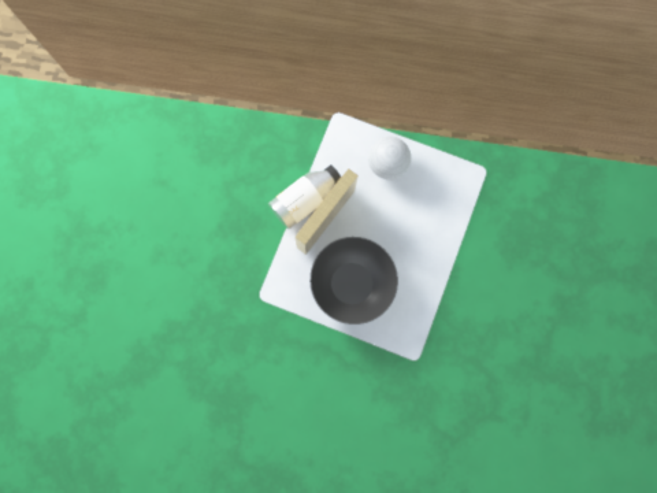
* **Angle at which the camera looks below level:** 80 degrees
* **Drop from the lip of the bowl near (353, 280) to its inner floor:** 4.6 centimeters
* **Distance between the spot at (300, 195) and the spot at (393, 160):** 14.8 centimeters
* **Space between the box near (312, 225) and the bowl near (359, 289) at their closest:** 1.9 centimeters
